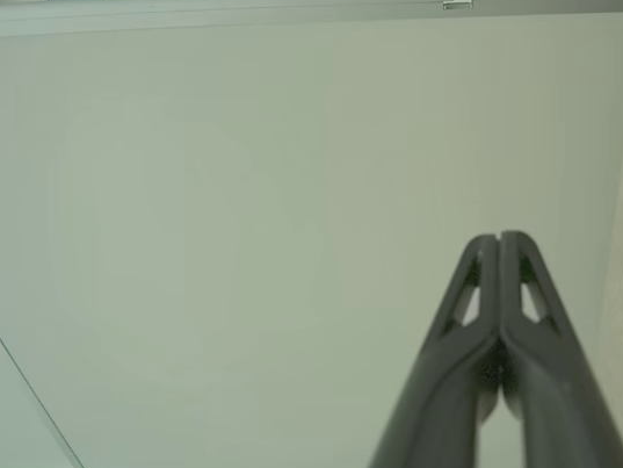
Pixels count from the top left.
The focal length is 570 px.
[request] Which is nearer to us in this shot, the spot at <107, 452> or the spot at <1, 242>?
[reply] The spot at <1, 242>
[request] Depth reading at the spot at <582, 158>? (Unit: cm) A rough figure will do.
[reply] 73 cm
[request] depth of the spot at <187, 324>
(Unit: cm) A rough figure will do.
[reply] 101 cm
[request] Depth reading at the spot at <397, 132>? (Unit: cm) A rough figure will do.
[reply] 77 cm
[request] Find the real distance, not the image one, between the spot at <582, 158> and the spot at <397, 132>. (Unit: cm) A rough figure will do.
[reply] 26 cm
[request] depth of the spot at <349, 168>
(Unit: cm) A rough figure will do.
[reply] 81 cm
[request] camera to the spot at <103, 131> distance pls
(Unit: cm) A rough figure will do.
[reply] 84 cm
